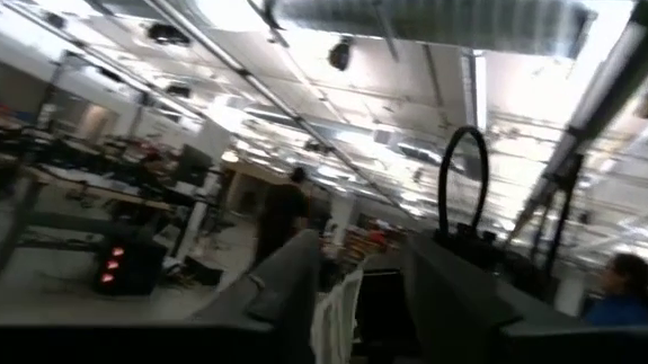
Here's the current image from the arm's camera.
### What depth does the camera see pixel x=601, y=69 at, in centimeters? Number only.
156.7

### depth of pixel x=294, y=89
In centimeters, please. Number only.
469.0

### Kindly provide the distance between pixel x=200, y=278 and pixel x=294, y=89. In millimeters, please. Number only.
2543

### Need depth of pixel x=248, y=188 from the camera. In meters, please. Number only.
4.838

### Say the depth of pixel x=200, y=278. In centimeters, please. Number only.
397.9

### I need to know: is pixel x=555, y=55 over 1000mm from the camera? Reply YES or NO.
YES

